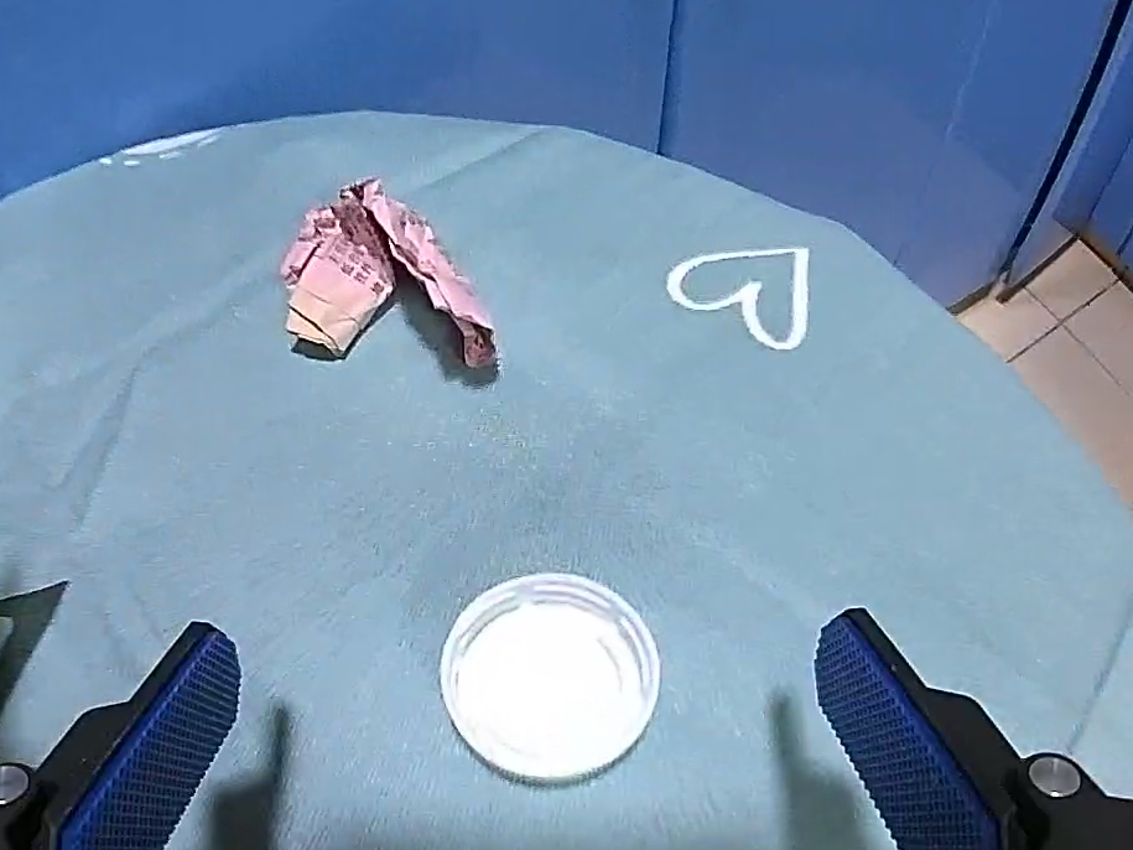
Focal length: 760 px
Operator: narrower than 0.02 m, the white lid? Return a boolean.
Robot: false
Operator: What is the distance between the camera and the white heart seen at (744, 299)? No need to be exact.
Robot: 0.21 m
Operator: The white lid — depth? No need to be exact.
Robot: 0.14 m
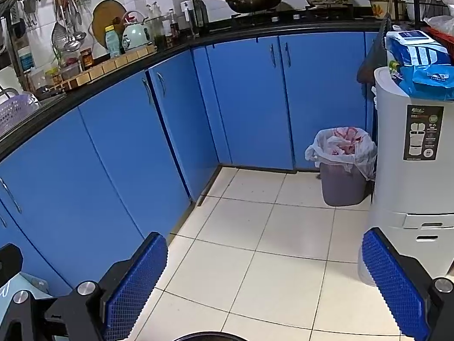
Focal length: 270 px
Operator: narrower than 0.11 m, the grey bin seen at (342, 188)? Return a boolean.
Robot: false
Operator: What is the distance between the camera and the grey bin seen at (342, 188)? No need to be exact.
Robot: 1.15 m
Operator: The white appliance seen at (437, 151) — depth? No need to be exact.
Robot: 0.49 m
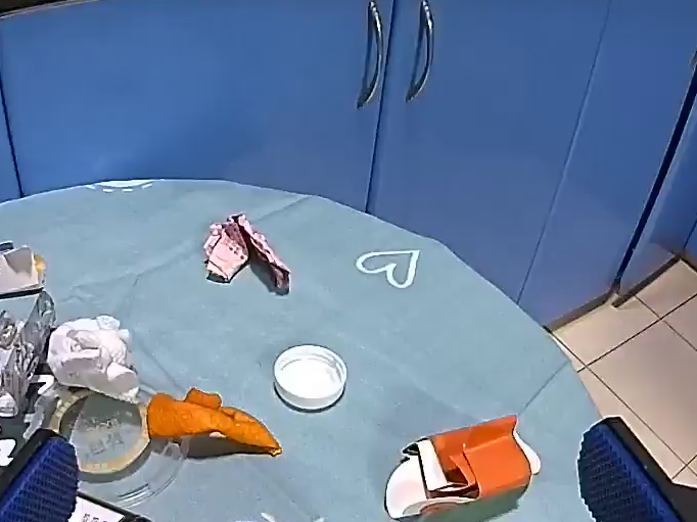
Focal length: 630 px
Operator: What is the distance between the camera and the white lid seen at (308, 375)? No need to be exact.
Robot: 0.35 m
